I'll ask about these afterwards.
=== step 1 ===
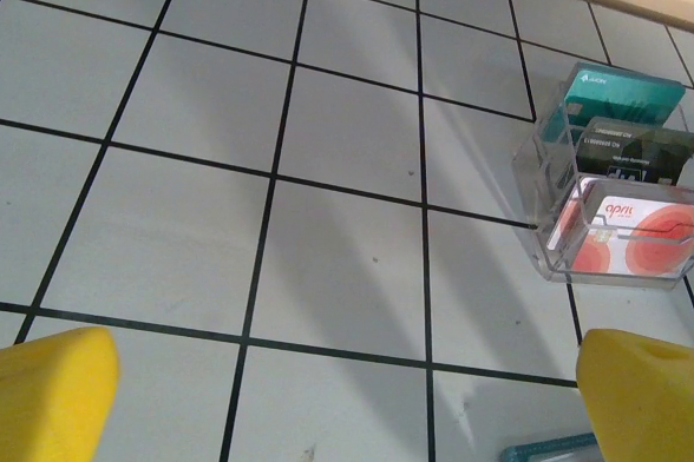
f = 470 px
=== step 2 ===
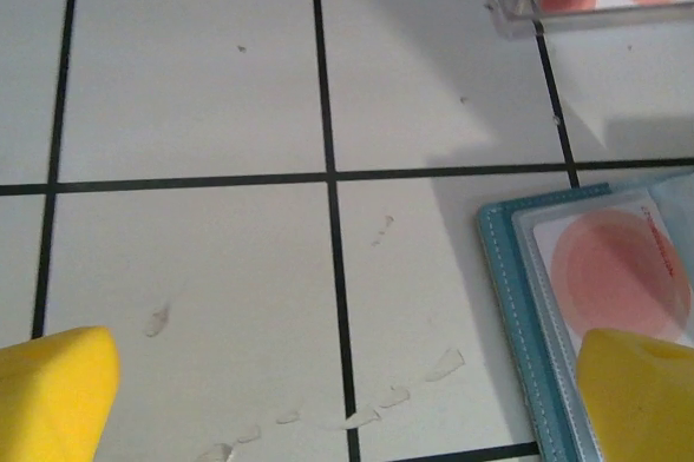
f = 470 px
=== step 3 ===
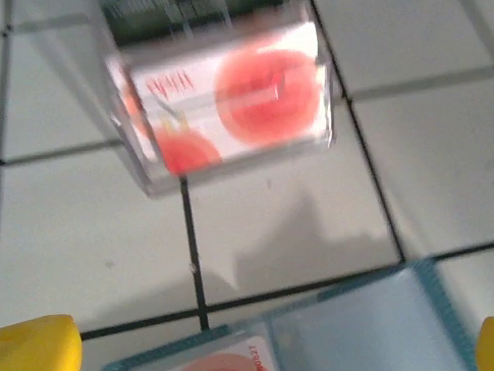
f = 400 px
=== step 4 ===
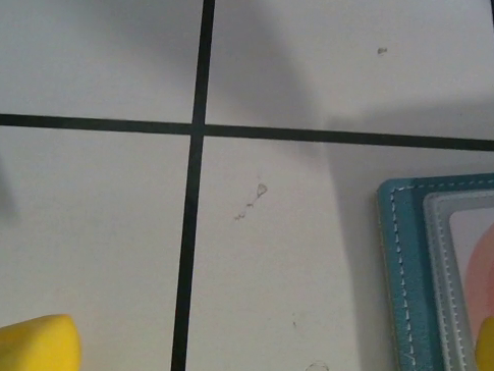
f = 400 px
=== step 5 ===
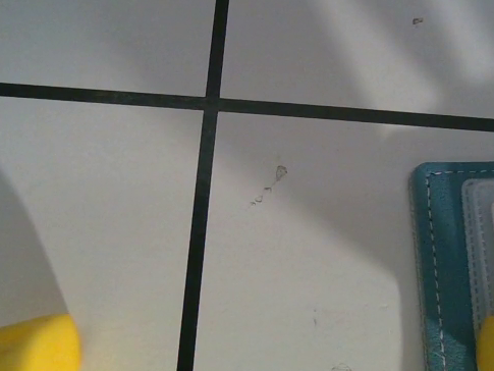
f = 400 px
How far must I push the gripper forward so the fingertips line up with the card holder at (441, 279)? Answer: 0.01 m
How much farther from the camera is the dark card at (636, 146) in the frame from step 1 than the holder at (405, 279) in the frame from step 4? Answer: 0.19 m
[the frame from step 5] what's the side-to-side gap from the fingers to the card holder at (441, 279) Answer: 0.04 m to the right
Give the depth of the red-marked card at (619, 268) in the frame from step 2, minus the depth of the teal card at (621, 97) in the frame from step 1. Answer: -0.14 m
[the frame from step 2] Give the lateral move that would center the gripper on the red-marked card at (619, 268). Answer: 0.10 m to the right
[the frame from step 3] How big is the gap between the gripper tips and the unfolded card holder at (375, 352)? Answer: 0.10 m
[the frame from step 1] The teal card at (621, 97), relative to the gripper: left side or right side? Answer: right
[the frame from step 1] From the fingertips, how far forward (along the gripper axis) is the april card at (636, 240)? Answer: 0.17 m
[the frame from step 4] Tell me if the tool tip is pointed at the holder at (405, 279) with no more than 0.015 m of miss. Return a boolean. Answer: false
